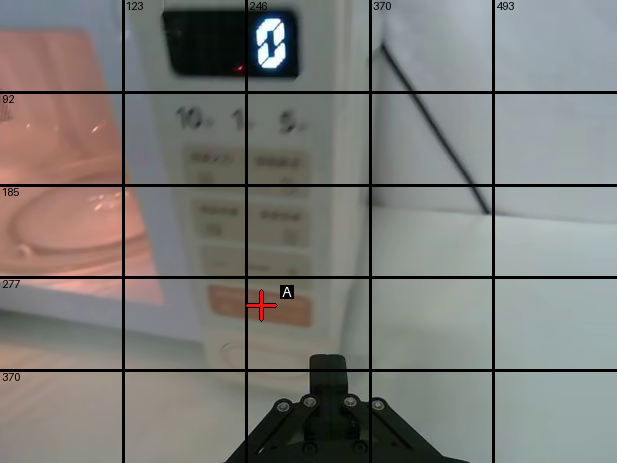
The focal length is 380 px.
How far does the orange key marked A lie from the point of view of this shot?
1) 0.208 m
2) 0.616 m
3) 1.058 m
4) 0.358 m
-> 1)
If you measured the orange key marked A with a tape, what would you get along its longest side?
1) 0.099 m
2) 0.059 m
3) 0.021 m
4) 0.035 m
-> 2)
